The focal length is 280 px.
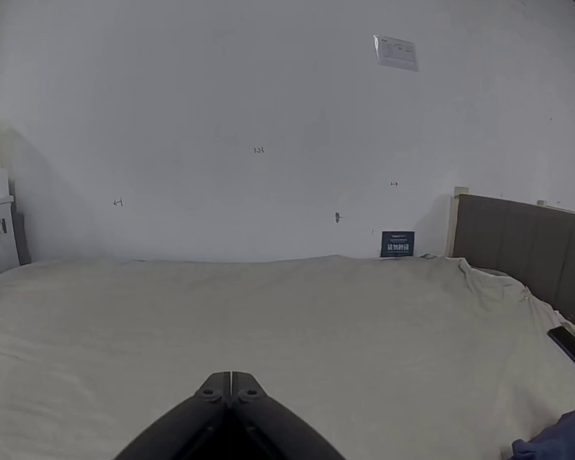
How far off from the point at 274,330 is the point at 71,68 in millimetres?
1490

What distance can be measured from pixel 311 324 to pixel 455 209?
1007mm

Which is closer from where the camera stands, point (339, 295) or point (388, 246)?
point (339, 295)

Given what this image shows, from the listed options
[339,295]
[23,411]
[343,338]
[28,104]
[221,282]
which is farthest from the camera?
[28,104]

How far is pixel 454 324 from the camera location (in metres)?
0.611

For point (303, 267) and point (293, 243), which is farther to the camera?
point (293, 243)

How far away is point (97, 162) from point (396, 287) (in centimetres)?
131.6

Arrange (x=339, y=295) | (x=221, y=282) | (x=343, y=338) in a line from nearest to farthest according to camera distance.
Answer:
(x=343, y=338), (x=339, y=295), (x=221, y=282)

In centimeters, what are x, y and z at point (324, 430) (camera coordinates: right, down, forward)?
(6.4, 27.4, 32.6)

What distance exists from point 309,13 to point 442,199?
3.461 feet

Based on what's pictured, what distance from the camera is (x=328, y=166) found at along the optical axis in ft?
3.901

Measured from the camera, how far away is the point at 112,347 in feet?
1.489

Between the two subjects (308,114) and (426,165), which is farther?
(426,165)

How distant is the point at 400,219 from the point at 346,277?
503mm

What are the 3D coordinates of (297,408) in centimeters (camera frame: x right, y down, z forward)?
(2.6, 26.5, 36.7)

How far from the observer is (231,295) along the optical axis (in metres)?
0.762

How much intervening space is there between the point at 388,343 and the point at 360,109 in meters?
0.983

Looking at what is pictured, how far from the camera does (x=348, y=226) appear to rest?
4.069ft

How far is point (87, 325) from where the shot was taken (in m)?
0.512

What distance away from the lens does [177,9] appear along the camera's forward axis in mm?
978

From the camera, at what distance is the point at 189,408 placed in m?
0.073

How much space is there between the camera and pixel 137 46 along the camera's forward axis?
98.9 cm

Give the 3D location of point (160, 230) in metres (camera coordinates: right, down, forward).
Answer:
(-0.555, -0.001, 1.148)
